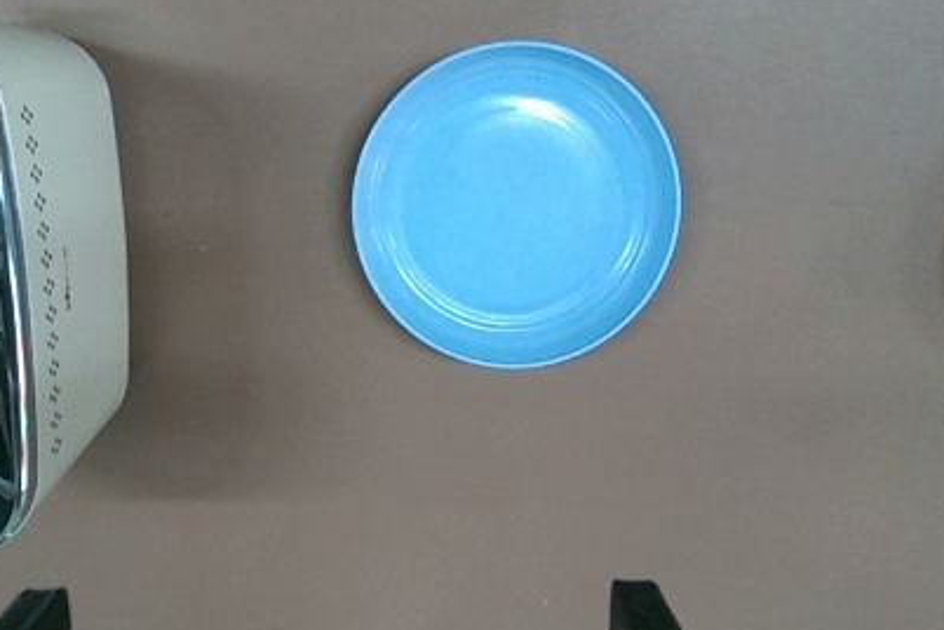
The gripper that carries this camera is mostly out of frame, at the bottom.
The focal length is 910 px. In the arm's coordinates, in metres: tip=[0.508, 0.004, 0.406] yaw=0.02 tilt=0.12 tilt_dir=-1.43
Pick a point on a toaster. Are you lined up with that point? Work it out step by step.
Toaster: pixel (57, 276)
Spot straight below the gripper: (377, 231)
Gap right in the picture ≈ -0.151 m
Gap up in the picture ≈ 0.003 m
Picture right, in the arm's axes = (cos(yaw), sin(yaw)) = (cos(0.02), sin(0.02)) = (1.000, 0.020)
Picture up, in the arm's axes = (-sin(yaw), cos(yaw)) = (-0.020, 1.000)
Move = gap right · picture right + gap up · picture up = -0.151 · (1.000, 0.020) + 0.003 · (-0.020, 1.000) = (-0.151, 0.000) m
New position = tip + move = (0.508, 0.004) + (-0.151, 0.000) = (0.357, 0.004) m
Length of the move = √((-0.151)² + 0.000²) = 0.151 m
Lined up (within 0.02 m)? 0.151 ≥ 0.02, so no
